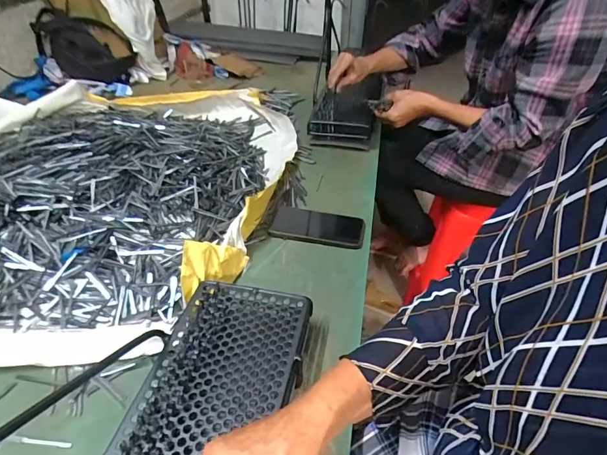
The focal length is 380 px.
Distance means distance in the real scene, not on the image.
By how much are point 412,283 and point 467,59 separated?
0.69 metres

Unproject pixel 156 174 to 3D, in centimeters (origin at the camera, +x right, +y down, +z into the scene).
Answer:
(-27.8, -10.1, 73.0)

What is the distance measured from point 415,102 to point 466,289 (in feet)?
1.84

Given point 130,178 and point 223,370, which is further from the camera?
point 130,178

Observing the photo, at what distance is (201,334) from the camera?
437 millimetres

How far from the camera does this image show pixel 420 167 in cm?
95.7

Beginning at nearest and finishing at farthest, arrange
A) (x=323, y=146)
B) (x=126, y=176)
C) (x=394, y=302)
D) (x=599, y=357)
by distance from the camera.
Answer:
(x=599, y=357), (x=126, y=176), (x=323, y=146), (x=394, y=302)

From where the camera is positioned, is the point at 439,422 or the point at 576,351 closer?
the point at 576,351

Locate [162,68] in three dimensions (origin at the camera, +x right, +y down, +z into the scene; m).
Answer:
(-0.472, -0.536, 1.289)

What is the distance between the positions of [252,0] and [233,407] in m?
2.34

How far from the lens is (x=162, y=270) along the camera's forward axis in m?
0.57

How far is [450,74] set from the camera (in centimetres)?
113.0

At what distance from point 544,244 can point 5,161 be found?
82.8cm

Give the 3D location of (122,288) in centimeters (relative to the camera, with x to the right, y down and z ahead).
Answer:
(-25.5, 8.6, 54.6)

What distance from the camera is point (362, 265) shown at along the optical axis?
0.60m

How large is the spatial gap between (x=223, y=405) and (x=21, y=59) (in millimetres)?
1329

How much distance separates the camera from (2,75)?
1.14 metres

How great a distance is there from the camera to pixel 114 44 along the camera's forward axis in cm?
124.8

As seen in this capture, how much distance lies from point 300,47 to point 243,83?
0.781 feet

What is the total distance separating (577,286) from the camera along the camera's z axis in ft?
0.81

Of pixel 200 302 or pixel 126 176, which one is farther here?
pixel 126 176

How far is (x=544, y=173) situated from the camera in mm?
287

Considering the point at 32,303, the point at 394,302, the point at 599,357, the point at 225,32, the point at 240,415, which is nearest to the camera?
the point at 599,357
